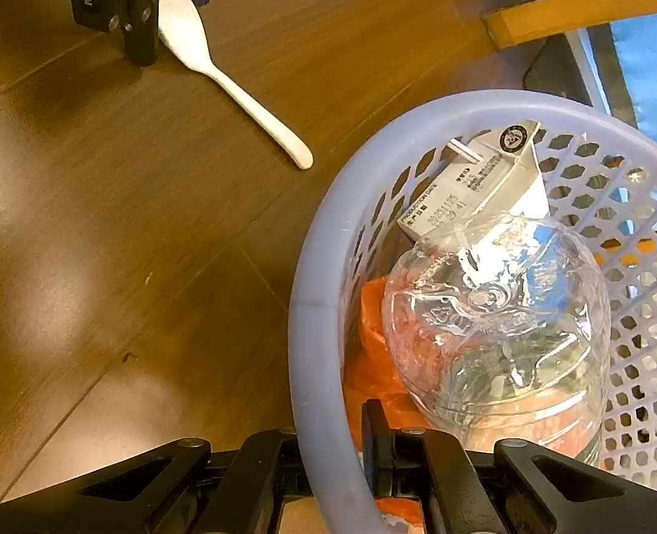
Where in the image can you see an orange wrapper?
(373,342)

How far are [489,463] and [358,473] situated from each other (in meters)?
0.027

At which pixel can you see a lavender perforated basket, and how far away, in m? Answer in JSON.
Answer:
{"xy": [312, 267], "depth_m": 0.111}

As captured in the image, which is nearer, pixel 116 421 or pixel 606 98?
pixel 116 421

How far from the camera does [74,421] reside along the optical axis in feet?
0.608

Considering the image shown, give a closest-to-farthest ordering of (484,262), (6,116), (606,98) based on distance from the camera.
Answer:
(484,262), (6,116), (606,98)

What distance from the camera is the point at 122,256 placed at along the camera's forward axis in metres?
0.213

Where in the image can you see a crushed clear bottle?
(496,325)

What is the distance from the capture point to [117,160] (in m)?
0.213

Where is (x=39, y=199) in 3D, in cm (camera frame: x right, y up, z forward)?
(-13.5, 3.4, 18.5)

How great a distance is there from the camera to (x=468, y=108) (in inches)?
5.81

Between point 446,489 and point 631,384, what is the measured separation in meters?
0.186

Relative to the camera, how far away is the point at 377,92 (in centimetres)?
35.6

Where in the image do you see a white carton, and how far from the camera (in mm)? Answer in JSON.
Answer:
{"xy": [472, 181], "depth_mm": 153}

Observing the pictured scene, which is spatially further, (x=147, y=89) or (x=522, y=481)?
(x=147, y=89)

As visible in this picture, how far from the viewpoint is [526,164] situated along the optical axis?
15.0 centimetres

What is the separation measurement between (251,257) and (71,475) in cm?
15.4

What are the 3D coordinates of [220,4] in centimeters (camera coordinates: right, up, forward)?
(-7.1, 17.1, 26.1)

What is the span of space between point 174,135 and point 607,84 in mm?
914

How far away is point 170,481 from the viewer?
2.76 inches

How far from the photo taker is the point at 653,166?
151 millimetres
